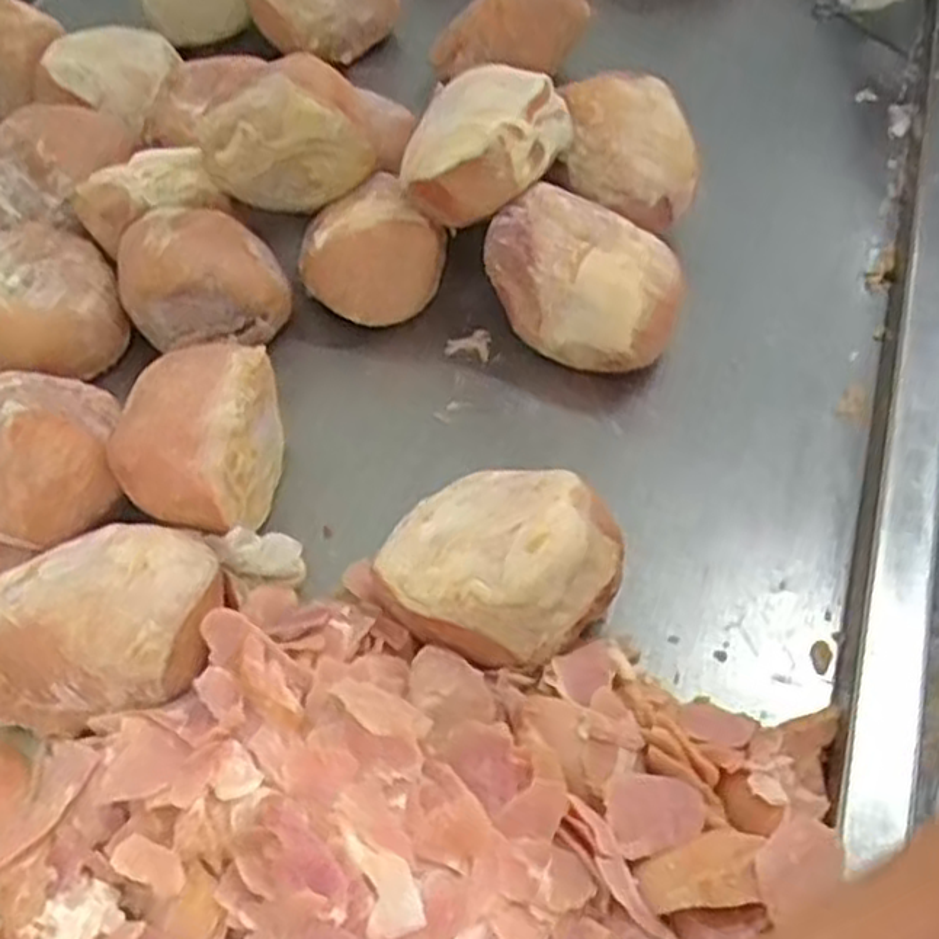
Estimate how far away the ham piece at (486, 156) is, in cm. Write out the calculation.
Edge pixels: (409, 199), (553, 82)
True span ≈ 14.1 cm
Apparent span = √((553 − 409)² + (199 − 82)²) = 186 px
Focal length ≈ 970 px
Distance = focal length × true span ÷ apparent span = 970 × 14.1 ÷ 186 = 73.5 cm
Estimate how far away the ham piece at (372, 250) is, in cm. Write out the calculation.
Edge pixels: (323, 306), (423, 214)
True span ≈ 11.1 cm
Apparent span = √((423 − 323)² + (306 − 214)²) = 136 px
Distance = focal length × true span ÷ apparent span = 970 × 11.1 ÷ 136 = 79.2 cm
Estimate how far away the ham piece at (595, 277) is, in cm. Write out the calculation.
Edge pixels: (485, 237), (672, 331)
True span ≈ 16.1 cm
Apparent span = √((672 − 485)² + (331 − 237)²) = 209 px
Distance = focal length × true span ÷ apparent span = 970 × 16.1 ÷ 209 = 74.7 cm
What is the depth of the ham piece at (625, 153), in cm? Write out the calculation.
Edge pixels: (646, 73), (646, 229)
True span ≈ 12.9 cm
Apparent span = 229 − 73 = 156 px
Distance = focal length × true span ÷ apparent span = 970 × 12.9 ÷ 156 = 80.2 cm
